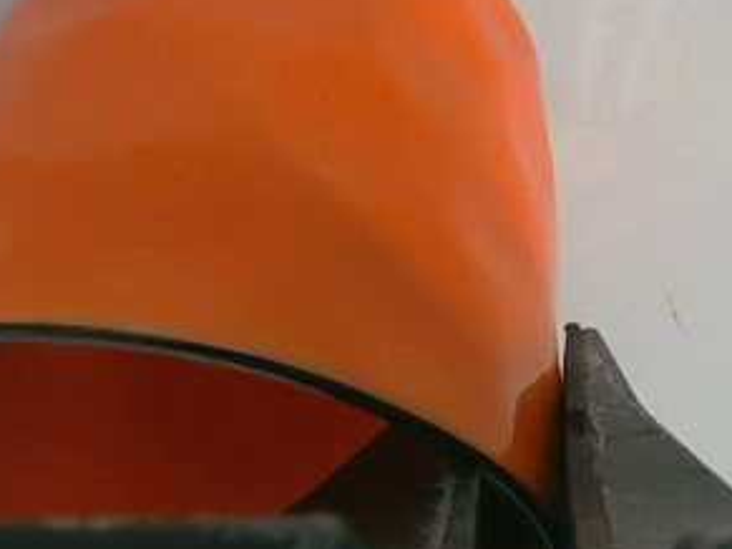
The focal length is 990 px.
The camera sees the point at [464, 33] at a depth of 13.8 centimetres.
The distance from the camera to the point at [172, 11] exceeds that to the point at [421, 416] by 2.2 centimetres.
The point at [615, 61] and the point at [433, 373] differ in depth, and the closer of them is the point at [433, 373].
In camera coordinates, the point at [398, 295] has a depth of 10.2 centimetres.
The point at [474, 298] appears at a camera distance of 10.9 centimetres.
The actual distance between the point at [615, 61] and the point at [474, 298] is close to 7.3 centimetres.
